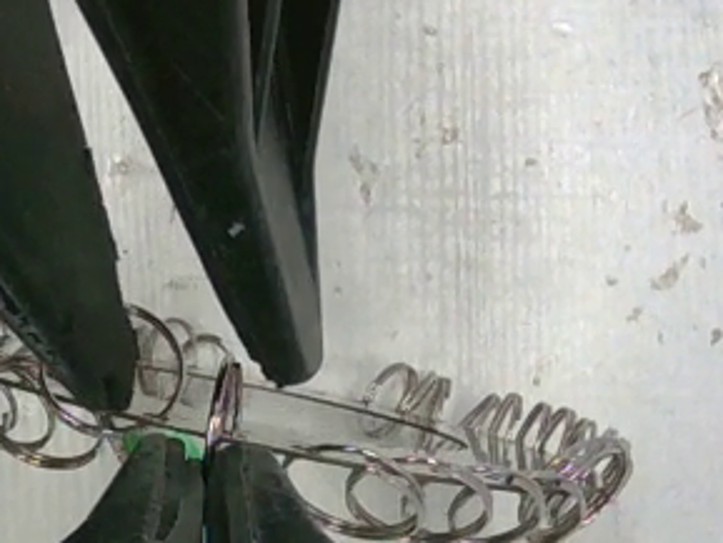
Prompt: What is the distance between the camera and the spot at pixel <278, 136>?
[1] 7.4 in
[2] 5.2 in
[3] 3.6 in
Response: 2

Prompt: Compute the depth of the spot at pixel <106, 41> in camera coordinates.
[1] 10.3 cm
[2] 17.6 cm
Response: 1

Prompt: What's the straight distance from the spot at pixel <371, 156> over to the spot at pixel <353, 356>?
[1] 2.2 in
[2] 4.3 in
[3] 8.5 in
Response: 1

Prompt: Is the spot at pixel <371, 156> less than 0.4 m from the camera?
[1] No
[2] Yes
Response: 2

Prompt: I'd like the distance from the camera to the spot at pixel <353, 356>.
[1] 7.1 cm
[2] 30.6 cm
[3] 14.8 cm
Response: 2

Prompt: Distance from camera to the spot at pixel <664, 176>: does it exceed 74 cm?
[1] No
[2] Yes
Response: 1

